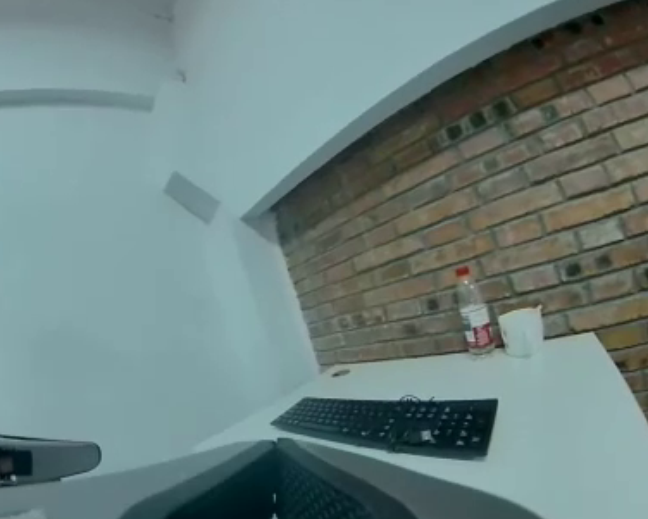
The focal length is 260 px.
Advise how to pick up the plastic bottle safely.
Grip it gently around the middle and keep it upright, so it isn't crushed or knocked into the white container beside it.

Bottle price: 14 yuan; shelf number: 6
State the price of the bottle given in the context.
The bottle's price is 14 yuan.

Measure how far the keyboard located at [392, 426] and the surface at [423, 381] are from each other. Use centimeters. Use a full sentence.
distance from the keyboard located at [392, 426] to the surface at [423, 381] is roughly 23.5 centimetres

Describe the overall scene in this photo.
A white desk stands against an exposed brick wall, with plain white walls to the left and above. On it are a black keyboard, a clear plastic bottle with a red cap and a white cup-like container. Dark and grey parts of the gripper show along the bottom edge.

What's the range from the camera to the surface at [423, 381] in centimeters? Use a full sentence.
The surface at [423, 381] has a depth from the camera of 56.3 centimetres.

Does the gap between the lens and the surface at [431, 226] exceed 100 centimetres? Return a boolean.
false

If I'm looking through this camera, how far away is the keyboard located at [392, 426] in centimeters? Use a full sentence.
From the lens, the keyboard located at [392, 426] is about 36.3 centimetres away.

